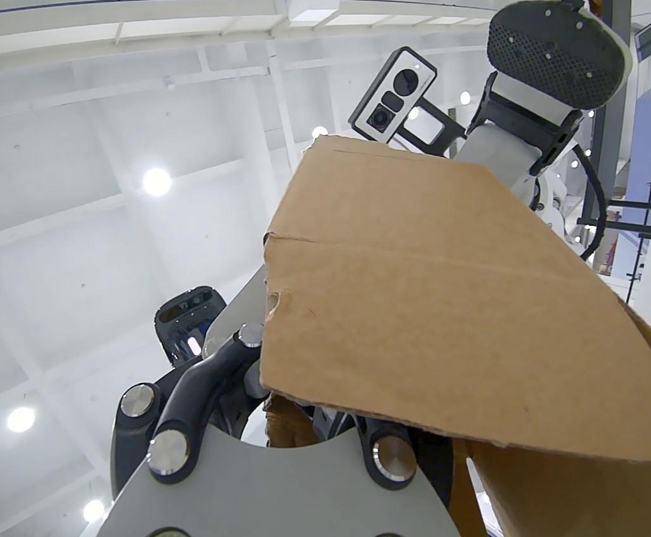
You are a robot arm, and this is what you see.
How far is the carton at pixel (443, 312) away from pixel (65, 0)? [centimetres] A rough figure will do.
Approx. 405 centimetres
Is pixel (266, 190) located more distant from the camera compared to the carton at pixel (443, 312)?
Yes
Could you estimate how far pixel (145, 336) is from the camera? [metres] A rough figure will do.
Approx. 3.80 metres
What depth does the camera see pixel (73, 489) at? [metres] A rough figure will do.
Approx. 3.91 metres
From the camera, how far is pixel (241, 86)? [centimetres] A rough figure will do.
Approx. 337 centimetres
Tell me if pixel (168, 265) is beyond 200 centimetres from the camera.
Yes
